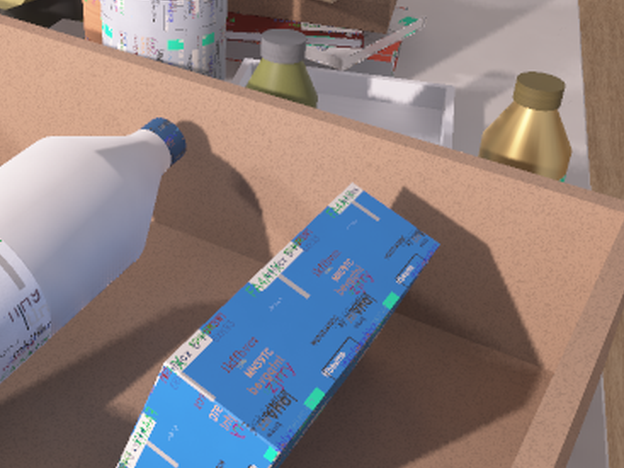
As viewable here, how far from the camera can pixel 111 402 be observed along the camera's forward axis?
49.3cm

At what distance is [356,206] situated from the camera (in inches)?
18.74

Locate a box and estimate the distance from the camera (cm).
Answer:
(266,370), 37.5 cm

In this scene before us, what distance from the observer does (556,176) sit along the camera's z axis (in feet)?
1.877

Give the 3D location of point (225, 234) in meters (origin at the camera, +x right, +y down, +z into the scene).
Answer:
(-0.060, 0.000, 0.619)

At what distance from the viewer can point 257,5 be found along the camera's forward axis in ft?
2.911

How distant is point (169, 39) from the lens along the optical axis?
60.7 centimetres

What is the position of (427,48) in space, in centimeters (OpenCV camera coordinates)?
(12.5, -20.1, 97.9)

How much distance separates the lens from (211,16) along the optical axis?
2.022ft

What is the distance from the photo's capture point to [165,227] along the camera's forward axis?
2.106ft

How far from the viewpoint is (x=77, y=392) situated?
19.60 inches

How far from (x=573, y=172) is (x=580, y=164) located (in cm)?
1.9
